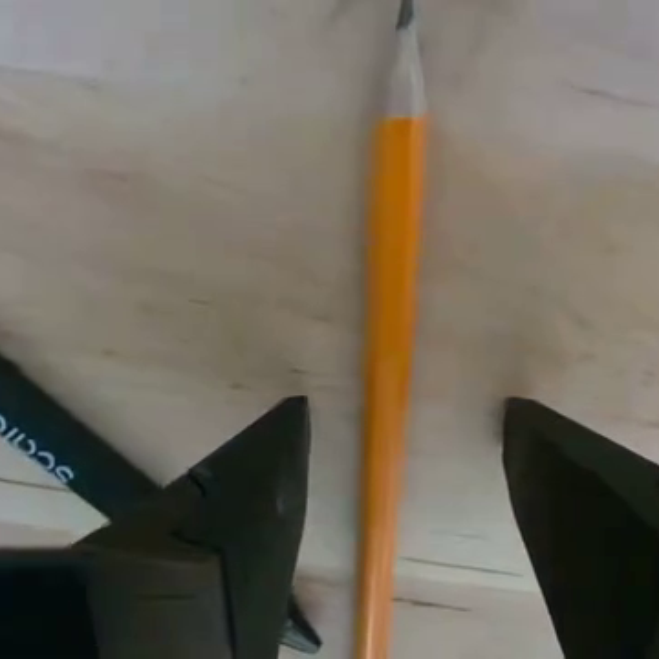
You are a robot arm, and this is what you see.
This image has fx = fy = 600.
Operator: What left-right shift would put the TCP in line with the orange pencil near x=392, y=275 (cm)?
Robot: The arm's lateral step to align the jaws with the orange pencil near x=392, y=275 is 0.6 cm left.
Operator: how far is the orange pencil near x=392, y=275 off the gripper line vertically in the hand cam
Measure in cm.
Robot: In the end effector frame, the vertical misalignment between the approach axis and the orange pencil near x=392, y=275 is 3.0 cm up.
